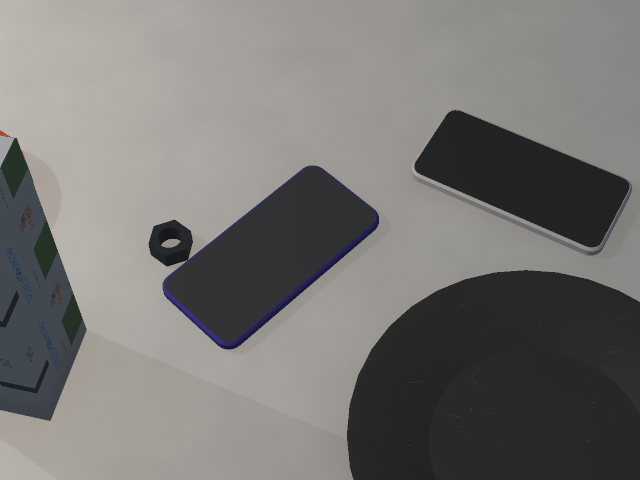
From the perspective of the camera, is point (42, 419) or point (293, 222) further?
point (293, 222)

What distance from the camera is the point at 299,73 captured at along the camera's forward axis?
2.874 feet

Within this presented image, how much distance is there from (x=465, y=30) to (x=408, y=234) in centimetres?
19.5

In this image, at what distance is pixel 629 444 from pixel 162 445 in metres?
0.28

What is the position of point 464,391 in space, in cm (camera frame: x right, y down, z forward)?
(8.9, 9.4, 72.3)

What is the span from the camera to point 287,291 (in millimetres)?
760

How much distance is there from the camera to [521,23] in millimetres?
901

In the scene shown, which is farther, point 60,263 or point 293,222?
point 293,222

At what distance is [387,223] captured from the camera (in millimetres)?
799

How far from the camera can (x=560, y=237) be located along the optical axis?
78.2 cm

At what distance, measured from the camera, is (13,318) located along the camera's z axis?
631mm

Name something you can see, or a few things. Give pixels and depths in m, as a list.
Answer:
- phone (522, 181): 0.807 m

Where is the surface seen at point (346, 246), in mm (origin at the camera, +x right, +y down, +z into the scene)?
(18, 4, 779)

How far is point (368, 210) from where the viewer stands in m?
0.80

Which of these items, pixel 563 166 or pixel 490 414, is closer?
pixel 490 414

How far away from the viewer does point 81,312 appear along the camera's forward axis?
763mm

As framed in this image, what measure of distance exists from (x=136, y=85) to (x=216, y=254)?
0.17 metres

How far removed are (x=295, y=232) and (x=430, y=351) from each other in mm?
126
